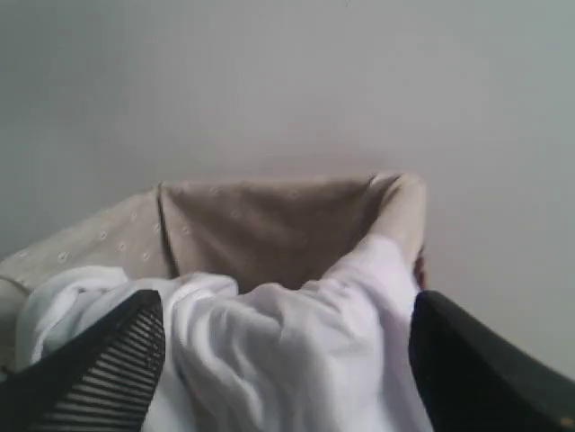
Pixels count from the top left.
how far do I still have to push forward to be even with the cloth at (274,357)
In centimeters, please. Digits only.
5.6

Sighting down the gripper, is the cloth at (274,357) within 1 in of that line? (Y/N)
N

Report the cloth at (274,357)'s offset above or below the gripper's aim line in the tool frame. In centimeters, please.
down 6.1

